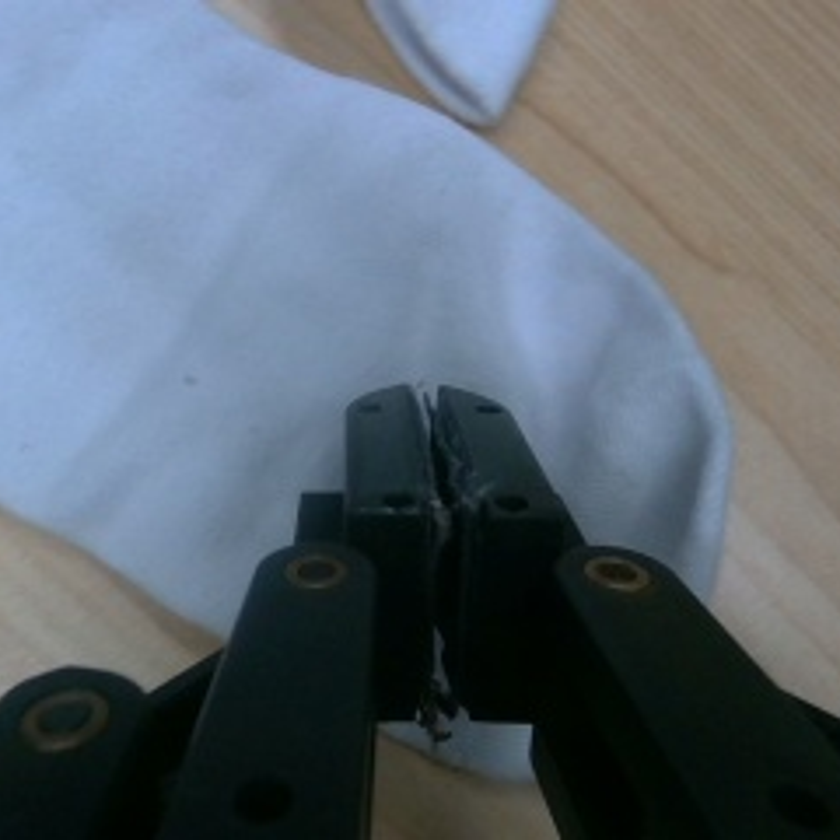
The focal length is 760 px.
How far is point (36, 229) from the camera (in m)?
0.11
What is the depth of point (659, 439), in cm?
10.0
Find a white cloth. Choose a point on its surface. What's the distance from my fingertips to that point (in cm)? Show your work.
Where the fingertips would meet: pixel (405, 463), depth ~ 11.2 cm
White cloth: pixel (82, 239), depth ~ 11.3 cm
Forward = object depth - fingertip depth = 11.3 - 11.2 = 0.1 cm
Right of the fingertips ~ -4.8 cm
Down from the fingertips ~ -3.3 cm
Straight-line distance = sqrt(forward**2 + right**2 + down**2) = sqrt(0.1**2 + (-4.8)**2 + (-3.3)**2) = 5.8 cm
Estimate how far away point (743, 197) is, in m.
0.13
